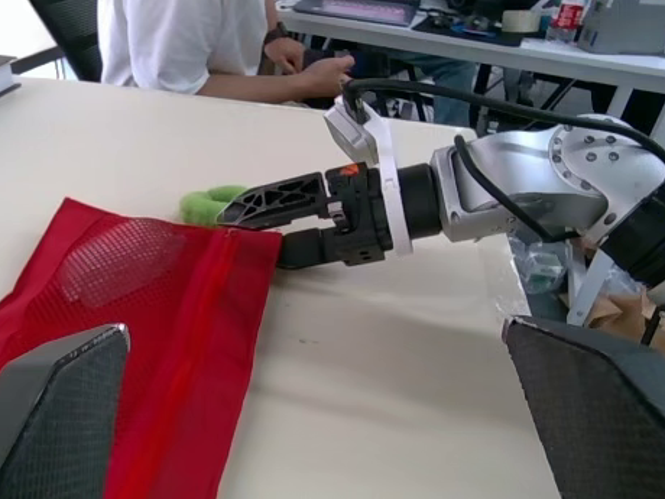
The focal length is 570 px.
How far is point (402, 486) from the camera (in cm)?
27.8
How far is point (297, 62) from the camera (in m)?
1.218
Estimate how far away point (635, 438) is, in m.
0.068
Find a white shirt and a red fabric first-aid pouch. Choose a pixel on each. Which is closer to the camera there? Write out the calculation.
White shirt: pixel (182, 16), depth: about 83.0 cm
Red fabric first-aid pouch: pixel (185, 287), depth: about 36.6 cm
Compare the depths: 36.6 < 83.0
Closer to the camera: red fabric first-aid pouch
